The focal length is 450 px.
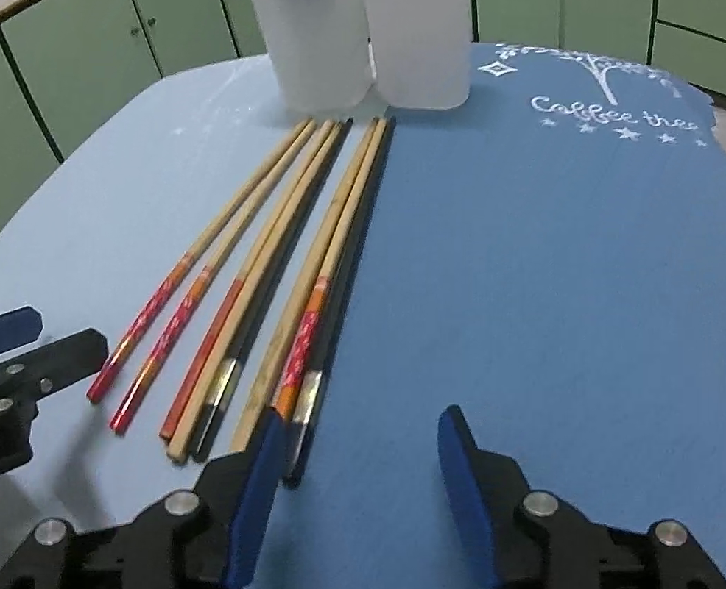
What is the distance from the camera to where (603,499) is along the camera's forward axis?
0.12m

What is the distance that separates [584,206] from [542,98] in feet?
0.43

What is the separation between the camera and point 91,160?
1.162ft

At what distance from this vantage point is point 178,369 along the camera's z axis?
17.8cm

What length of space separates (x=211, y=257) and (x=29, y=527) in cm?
15.8

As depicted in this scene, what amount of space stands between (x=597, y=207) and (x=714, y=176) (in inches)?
4.25

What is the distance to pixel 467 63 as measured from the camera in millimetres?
278

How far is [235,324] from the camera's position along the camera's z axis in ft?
0.60

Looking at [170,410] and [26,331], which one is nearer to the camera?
[170,410]

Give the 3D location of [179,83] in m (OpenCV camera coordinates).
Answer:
(-0.209, -0.243, 0.445)

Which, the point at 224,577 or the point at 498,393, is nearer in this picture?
the point at 224,577

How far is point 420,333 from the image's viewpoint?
173mm

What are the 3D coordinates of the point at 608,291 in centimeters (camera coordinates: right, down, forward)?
(10.5, -0.2, 17.2)

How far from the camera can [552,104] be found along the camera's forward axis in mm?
287

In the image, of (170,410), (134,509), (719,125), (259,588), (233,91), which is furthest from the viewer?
(719,125)

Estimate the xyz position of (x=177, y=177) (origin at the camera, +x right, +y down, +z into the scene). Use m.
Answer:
(-0.130, -0.083, 0.290)

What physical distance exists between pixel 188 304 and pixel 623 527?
0.644ft

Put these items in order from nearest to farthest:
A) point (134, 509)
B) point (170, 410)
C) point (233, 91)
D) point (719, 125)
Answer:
point (134, 509)
point (170, 410)
point (233, 91)
point (719, 125)

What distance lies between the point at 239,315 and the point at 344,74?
0.676 ft

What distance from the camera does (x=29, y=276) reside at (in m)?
0.25

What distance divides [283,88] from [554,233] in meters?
0.23

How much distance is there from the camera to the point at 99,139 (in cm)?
38.8

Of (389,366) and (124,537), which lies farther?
(389,366)
